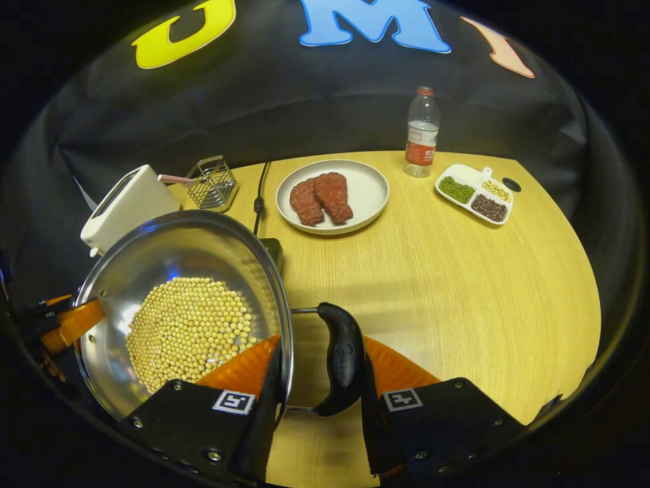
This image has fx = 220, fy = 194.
The point at 462,315 — depth? 239 mm
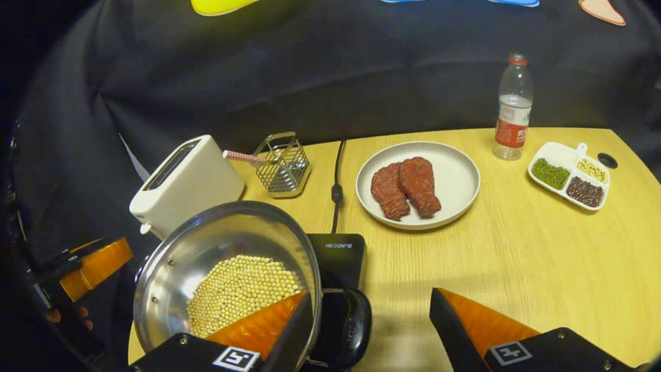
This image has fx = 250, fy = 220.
The point at 529,169 — depth? 320 mm
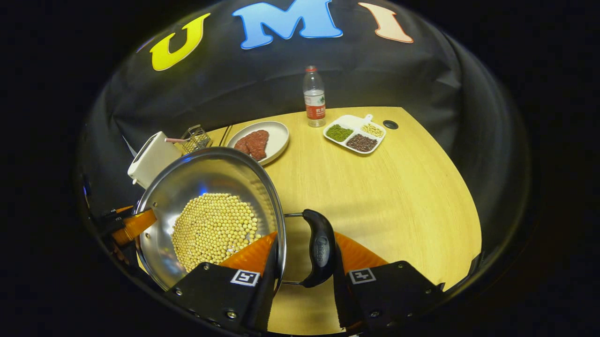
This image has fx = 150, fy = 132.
The point at 252,204 — depth? 195 mm
